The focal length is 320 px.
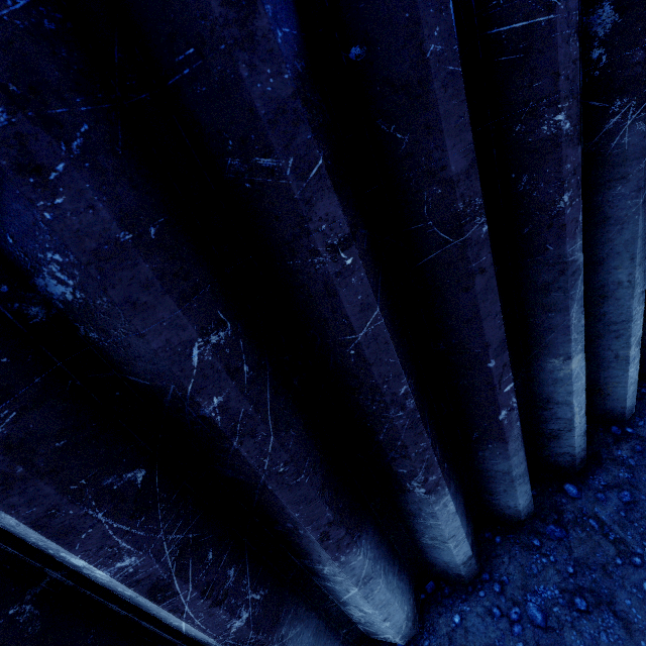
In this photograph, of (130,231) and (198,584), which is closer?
(130,231)

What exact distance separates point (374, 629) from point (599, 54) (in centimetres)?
292

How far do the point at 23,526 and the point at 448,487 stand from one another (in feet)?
5.22

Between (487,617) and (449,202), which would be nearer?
(449,202)

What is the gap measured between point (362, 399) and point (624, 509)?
1.94 metres

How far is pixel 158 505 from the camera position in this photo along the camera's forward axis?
1030 mm

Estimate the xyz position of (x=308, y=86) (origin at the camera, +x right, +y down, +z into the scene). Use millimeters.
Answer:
(-37, -604, 824)

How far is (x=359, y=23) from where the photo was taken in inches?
33.9

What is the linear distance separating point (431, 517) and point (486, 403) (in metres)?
0.63

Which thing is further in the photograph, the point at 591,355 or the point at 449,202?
the point at 591,355

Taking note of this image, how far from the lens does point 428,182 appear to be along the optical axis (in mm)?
1040

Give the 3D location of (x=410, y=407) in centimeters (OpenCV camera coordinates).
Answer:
(34, 33, 126)

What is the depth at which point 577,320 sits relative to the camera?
1.56 meters

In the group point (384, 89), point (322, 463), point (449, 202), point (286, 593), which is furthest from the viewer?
point (286, 593)

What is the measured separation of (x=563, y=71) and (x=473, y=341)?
0.96 meters

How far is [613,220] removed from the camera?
5.06 ft

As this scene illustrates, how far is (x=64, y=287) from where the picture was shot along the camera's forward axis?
75 centimetres

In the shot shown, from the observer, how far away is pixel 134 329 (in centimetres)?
78

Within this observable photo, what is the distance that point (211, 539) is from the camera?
3.86ft

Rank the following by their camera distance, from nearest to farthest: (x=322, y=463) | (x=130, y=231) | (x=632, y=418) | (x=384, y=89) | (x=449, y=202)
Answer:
(x=130, y=231) < (x=384, y=89) < (x=449, y=202) < (x=322, y=463) < (x=632, y=418)

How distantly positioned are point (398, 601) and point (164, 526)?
1390mm

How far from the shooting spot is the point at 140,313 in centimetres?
77

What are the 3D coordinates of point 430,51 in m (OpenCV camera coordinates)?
(0.29, -0.72, 0.86)
